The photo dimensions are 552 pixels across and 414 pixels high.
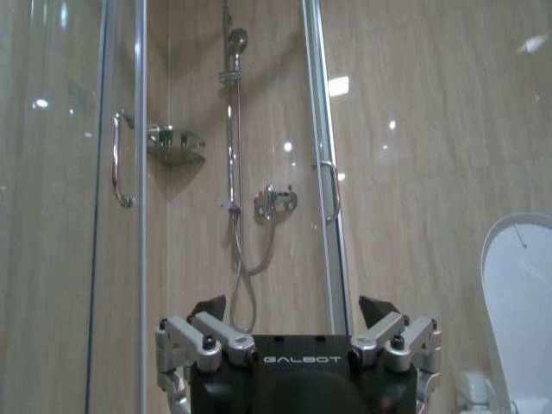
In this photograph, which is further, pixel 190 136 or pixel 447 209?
pixel 190 136

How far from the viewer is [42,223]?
0.793m

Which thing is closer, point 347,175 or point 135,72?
point 135,72

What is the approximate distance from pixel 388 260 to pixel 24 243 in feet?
4.075

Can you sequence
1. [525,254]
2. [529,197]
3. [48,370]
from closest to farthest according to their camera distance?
[48,370] → [525,254] → [529,197]

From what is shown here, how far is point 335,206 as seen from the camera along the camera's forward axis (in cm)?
88.6

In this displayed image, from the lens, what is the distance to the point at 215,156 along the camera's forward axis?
142.7 centimetres

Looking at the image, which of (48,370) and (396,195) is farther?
(396,195)

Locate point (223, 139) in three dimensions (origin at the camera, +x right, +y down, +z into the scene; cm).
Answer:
(-27.5, -25.6, 143.3)

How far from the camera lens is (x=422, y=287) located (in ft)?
3.817

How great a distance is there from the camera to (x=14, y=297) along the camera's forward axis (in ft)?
2.303

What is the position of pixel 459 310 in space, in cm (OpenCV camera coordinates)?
(73.2, 31.9, 112.2)

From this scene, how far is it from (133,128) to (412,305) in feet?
3.672

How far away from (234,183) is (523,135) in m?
1.285

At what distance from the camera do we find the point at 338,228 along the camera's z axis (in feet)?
2.902

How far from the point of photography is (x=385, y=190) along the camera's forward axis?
125.8cm

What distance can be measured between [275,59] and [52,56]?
3.031ft

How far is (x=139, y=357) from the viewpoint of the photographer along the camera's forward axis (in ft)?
1.748

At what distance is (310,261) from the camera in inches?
49.69

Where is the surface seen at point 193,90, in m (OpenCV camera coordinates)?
(-0.452, -0.466, 1.509)

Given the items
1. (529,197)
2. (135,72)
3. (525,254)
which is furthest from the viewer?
(529,197)

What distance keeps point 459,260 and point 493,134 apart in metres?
0.445

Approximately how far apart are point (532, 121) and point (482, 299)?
73.6 centimetres
